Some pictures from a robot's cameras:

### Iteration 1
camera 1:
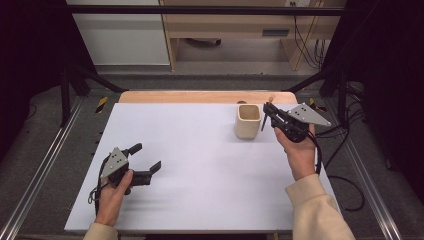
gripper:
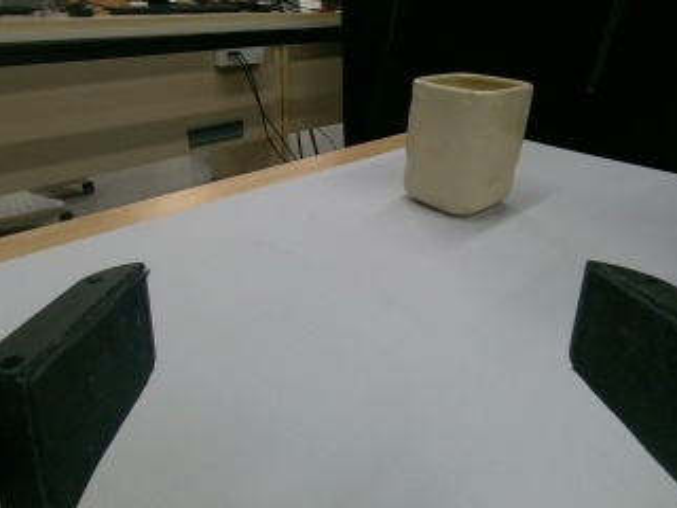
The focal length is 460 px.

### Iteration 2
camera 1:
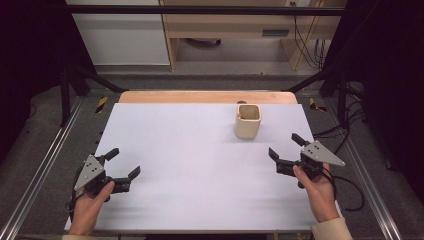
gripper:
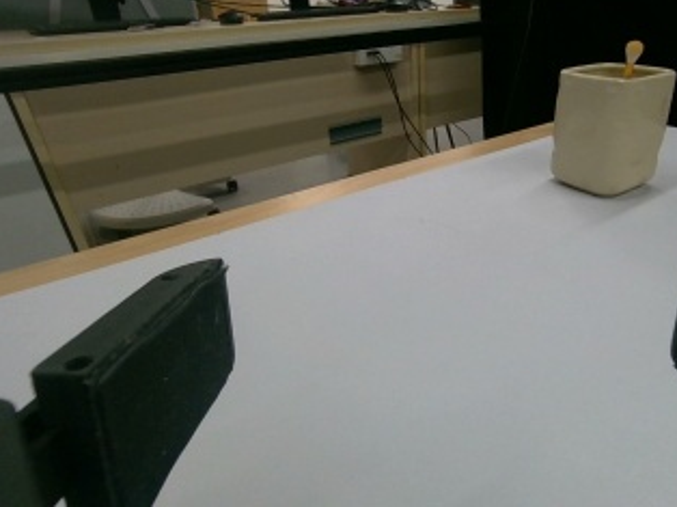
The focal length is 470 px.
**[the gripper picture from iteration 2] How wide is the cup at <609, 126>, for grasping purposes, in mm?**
100

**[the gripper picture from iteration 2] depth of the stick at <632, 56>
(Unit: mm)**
372

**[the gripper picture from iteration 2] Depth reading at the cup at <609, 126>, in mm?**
406

